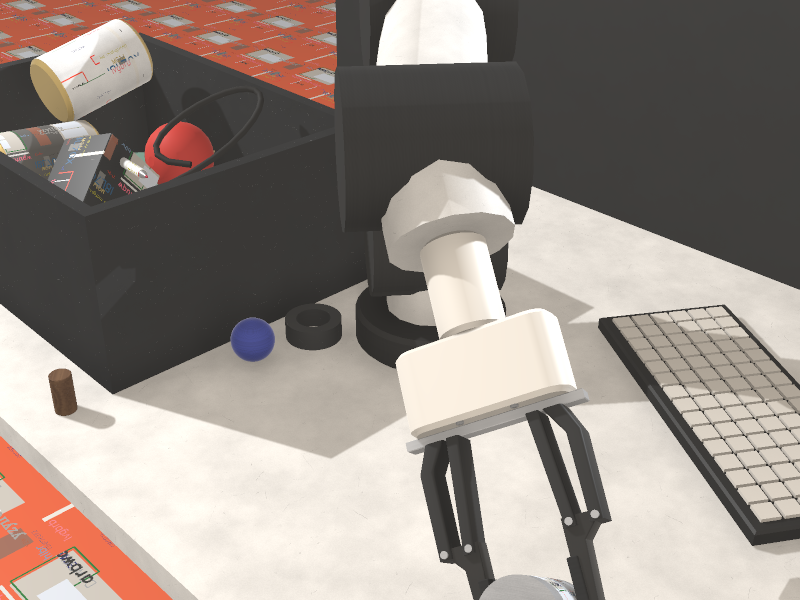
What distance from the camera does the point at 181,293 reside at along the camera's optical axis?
36.57 inches

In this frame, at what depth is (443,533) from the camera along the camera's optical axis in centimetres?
60.8

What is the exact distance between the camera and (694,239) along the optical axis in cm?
124.9

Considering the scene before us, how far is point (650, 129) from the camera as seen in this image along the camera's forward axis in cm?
123.9

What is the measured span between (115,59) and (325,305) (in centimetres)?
36.4

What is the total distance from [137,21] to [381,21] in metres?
3.800

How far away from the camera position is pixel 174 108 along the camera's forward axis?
4.061 feet

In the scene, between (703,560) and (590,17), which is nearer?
(703,560)

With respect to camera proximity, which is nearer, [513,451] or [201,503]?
[201,503]

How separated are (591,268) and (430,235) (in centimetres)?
50.5

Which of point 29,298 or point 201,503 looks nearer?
point 201,503

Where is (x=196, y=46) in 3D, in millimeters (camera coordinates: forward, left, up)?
(4060, 776, 967)

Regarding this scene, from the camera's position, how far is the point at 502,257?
90.9 centimetres

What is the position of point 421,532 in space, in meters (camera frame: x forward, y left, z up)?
(0.773, -0.016, -0.169)

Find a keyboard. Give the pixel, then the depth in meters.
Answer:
[722, 409], 0.877 meters

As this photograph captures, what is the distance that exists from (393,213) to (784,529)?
0.370 metres

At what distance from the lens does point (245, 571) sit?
738 mm

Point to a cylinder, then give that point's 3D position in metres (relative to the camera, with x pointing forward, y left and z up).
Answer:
(63, 392), at (0.878, 0.278, -0.076)

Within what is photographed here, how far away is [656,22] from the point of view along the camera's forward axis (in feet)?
3.882
